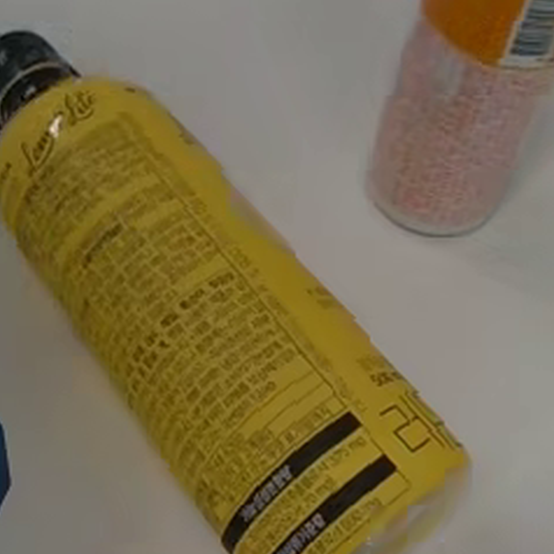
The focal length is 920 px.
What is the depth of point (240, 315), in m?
0.235
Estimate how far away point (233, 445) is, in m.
0.222
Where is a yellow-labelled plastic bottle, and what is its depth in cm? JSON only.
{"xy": [280, 420], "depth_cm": 22.0}
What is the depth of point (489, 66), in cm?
28.3
